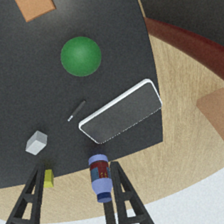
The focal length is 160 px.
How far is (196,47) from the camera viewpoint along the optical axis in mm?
422

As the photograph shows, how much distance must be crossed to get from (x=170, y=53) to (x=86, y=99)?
106.8 cm

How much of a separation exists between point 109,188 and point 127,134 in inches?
4.50

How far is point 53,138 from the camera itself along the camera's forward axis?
0.898 feet

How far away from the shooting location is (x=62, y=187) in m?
2.027

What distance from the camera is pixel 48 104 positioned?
0.226 meters

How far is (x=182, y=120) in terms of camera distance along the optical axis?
1.619 meters

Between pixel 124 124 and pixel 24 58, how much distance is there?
196 mm

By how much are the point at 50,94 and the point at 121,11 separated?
0.154 meters

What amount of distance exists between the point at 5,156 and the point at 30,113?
5.93 inches

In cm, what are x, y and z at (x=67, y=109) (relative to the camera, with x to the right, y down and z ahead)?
(-7.1, -0.5, 24.0)

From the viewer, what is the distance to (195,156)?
235.8 cm

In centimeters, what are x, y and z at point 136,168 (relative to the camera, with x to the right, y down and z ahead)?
(35.7, 76.5, 205.1)

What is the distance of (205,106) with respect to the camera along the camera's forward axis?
4.489 feet

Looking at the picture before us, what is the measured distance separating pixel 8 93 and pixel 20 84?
2.7 centimetres

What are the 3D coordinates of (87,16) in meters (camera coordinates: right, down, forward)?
(-0.024, -0.116, 0.162)

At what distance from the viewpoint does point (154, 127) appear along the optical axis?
32.0cm

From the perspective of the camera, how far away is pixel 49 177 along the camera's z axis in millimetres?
322
